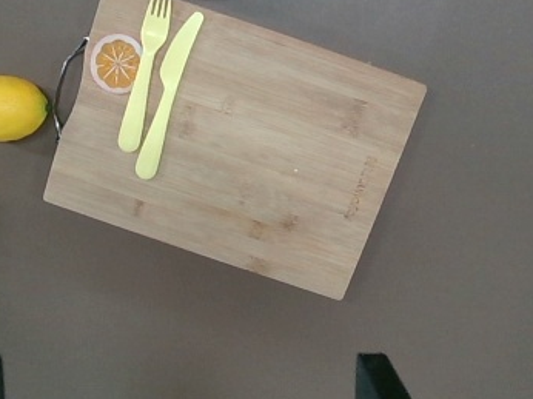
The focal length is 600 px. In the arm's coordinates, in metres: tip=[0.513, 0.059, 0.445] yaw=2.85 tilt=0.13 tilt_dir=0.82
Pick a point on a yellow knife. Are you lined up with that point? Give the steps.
Yellow knife: at (171, 71)
Where the gripper would land: (234, 111)
Offset right in the picture ≈ -0.060 m
Offset up in the picture ≈ 0.041 m
Picture right, in the arm's axes = (cos(yaw), sin(yaw)) = (cos(2.85), sin(2.85)) = (-0.958, 0.287)
Picture up, in the arm's axes = (-sin(yaw), cos(yaw)) = (-0.287, -0.958)
Move = offset right × picture right + offset up × picture up = -0.060 × (-0.958, 0.287) + 0.041 × (-0.287, -0.958) = (0.046, -0.056) m
Target = tip + move = (0.513, 0.059) + (0.046, -0.056) = (0.559, 0.003) m
Length of the move = √(0.046² + (-0.056)²) = 0.072 m
Lined up (within 0.02 m)? 0.072 ≥ 0.02, so no
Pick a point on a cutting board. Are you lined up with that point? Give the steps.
Cutting board: at (287, 137)
Where the gripper would land: (234, 111)
Offset right in the picture ≈ 0.052 m
Offset up in the picture ≈ -0.027 m
Picture right, in the arm's axes = (cos(yaw), sin(yaw)) = (cos(2.85), sin(2.85)) = (-0.958, 0.287)
Picture up, in the arm's axes = (-sin(yaw), cos(yaw)) = (-0.287, -0.958)
Move = offset right × picture right + offset up × picture up = 0.052 × (-0.958, 0.287) + (-0.027) × (-0.287, -0.958) = (-0.042, 0.041) m
Target = tip + move = (0.513, 0.059) + (-0.042, 0.041) = (0.471, 0.100) m
Length of the move = √((-0.042)² + 0.041²) = 0.059 m
Lined up (within 0.02 m)? 0.059 ≥ 0.02, so no
